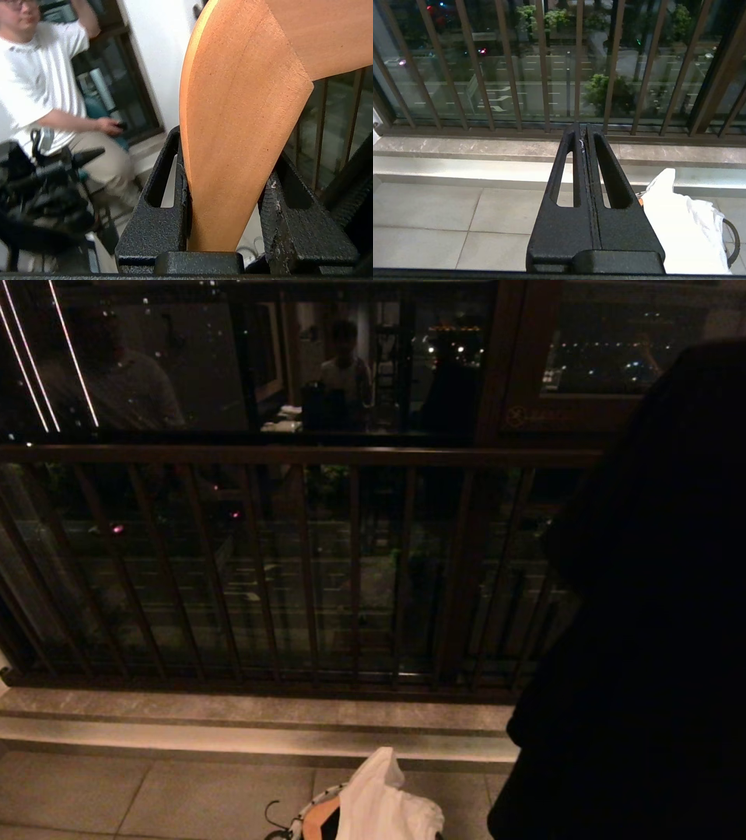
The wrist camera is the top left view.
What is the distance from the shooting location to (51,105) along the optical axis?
1.15 metres

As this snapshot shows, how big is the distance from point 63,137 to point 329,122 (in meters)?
1.15

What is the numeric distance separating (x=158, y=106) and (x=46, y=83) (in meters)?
0.82

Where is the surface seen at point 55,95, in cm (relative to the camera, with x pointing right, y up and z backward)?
(-59.3, 20.2, -118.3)

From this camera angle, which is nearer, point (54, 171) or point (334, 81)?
point (54, 171)

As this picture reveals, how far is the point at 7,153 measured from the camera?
52.4cm

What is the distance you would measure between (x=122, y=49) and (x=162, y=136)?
69.0cm

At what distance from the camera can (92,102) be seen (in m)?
1.42

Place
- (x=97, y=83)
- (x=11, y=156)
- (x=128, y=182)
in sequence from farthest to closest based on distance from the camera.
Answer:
1. (x=97, y=83)
2. (x=128, y=182)
3. (x=11, y=156)

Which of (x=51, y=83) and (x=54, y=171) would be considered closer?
(x=54, y=171)

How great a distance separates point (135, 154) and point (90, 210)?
4.110ft

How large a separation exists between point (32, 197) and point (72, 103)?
30.21 inches

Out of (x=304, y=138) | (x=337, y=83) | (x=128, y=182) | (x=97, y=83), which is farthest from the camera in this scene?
(x=97, y=83)

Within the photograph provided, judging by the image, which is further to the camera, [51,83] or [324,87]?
[51,83]

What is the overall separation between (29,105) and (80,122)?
212 mm

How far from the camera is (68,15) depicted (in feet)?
4.39

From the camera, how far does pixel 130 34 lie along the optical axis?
5.068 feet

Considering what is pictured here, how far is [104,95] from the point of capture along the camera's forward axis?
1.71 meters

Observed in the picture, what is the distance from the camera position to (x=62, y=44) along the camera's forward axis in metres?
1.22

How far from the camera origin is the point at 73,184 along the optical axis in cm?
60.0

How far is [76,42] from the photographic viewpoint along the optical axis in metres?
1.28

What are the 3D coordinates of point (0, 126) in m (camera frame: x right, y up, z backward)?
(-0.941, 0.070, -1.335)

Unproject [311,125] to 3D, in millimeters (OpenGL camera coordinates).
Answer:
(521, 61, -1019)
